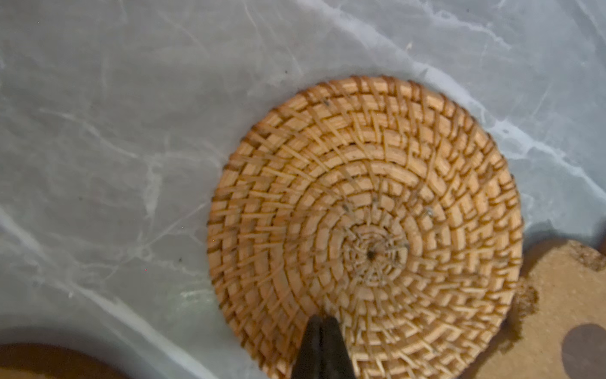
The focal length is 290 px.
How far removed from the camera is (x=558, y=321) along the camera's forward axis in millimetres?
97

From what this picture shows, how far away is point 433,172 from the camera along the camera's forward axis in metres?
0.093

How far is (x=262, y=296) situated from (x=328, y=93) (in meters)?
0.067

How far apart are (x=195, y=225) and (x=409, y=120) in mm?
79

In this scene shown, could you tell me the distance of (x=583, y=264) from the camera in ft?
0.310

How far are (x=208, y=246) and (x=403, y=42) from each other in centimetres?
9.1

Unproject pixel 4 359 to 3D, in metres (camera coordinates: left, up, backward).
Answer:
(0.093, -0.050, -0.102)

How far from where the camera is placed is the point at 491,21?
9.2cm

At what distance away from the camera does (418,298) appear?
0.099 meters

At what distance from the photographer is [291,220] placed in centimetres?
9.8

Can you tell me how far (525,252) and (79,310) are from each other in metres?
0.157

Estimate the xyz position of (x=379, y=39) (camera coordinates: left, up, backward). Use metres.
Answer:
(-0.026, 0.048, -0.093)

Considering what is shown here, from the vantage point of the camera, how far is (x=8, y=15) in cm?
9.6

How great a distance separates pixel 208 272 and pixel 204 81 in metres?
0.061

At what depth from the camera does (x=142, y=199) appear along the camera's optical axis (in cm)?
10.2

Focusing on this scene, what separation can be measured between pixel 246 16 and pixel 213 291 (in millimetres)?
87

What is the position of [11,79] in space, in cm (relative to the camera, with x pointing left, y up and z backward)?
(9.4, 3.4, -9.8)

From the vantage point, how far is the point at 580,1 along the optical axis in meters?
0.090
